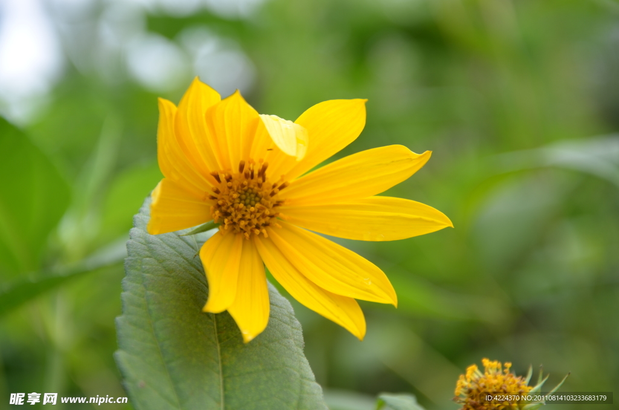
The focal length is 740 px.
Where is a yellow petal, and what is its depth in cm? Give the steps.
Location: (369, 219)
Edges: (285, 217), (450, 221)
Apparent size = √((450 − 285)² + (221 − 217)²) = 165 px
Actual size ≈ 3.5 cm
Depth = focal length × actual size ÷ apparent size = 740 × 3.5 ÷ 165 = 15.7 cm
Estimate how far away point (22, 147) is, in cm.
20.1
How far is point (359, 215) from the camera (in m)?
0.161
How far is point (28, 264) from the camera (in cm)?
21.8
